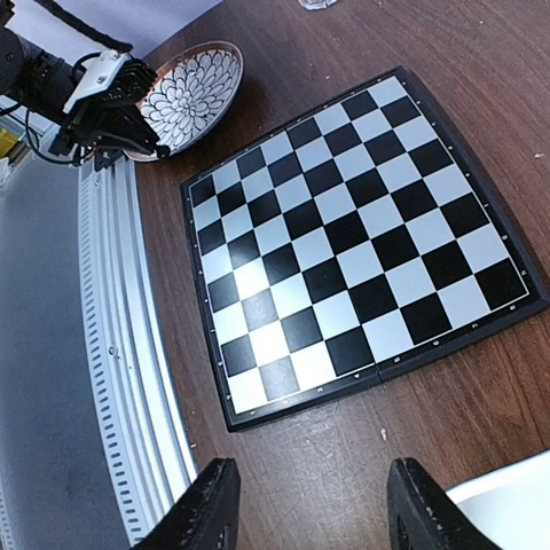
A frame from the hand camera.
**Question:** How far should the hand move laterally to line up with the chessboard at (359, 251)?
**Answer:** right by 4.0 centimeters

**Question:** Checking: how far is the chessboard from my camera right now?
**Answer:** 31.7 centimeters

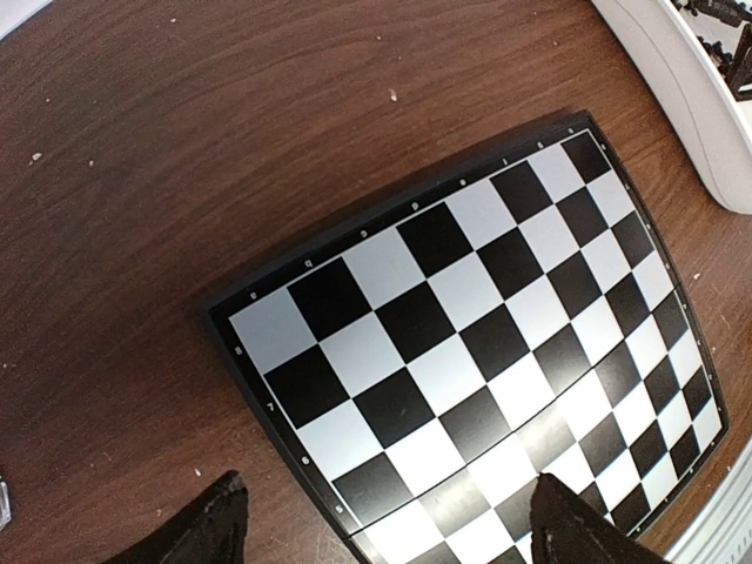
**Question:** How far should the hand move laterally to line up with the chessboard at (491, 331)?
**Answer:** right by 5.3 centimeters

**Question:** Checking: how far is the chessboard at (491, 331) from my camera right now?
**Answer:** 20.3 centimeters

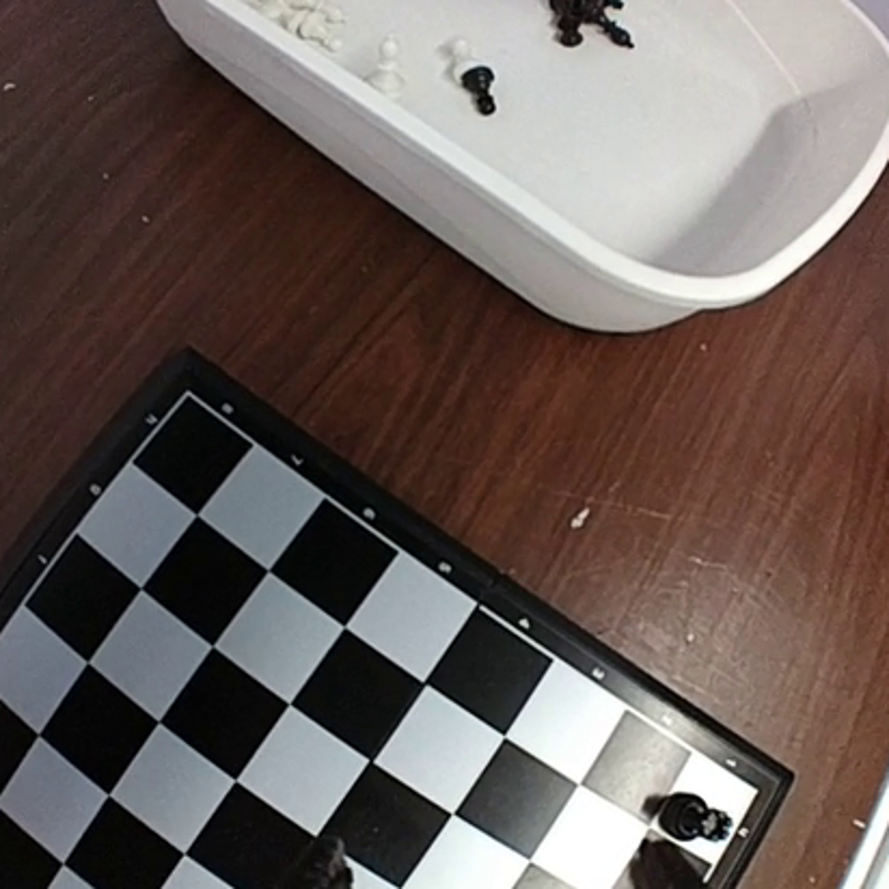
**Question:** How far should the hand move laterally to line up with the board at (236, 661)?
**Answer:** left by 8.4 centimeters

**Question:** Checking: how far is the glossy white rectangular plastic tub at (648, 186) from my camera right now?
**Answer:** 32.3 centimeters

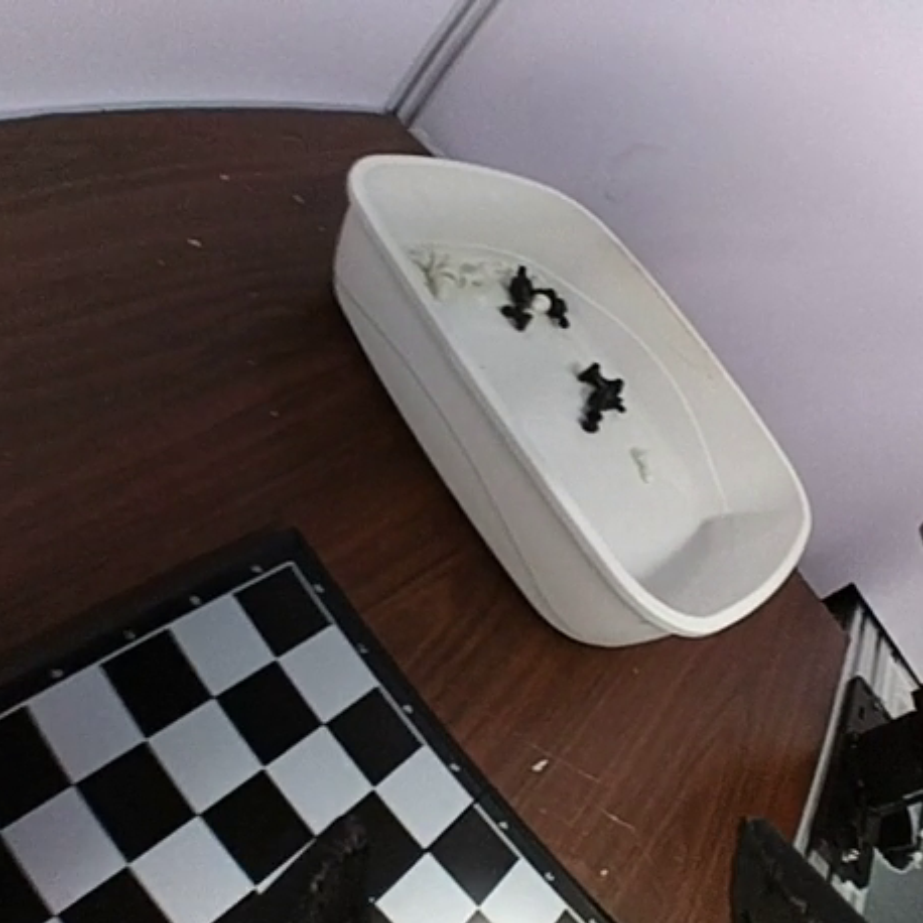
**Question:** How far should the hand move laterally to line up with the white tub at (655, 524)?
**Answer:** right by 7.5 centimeters

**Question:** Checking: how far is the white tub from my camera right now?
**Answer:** 48.8 centimeters

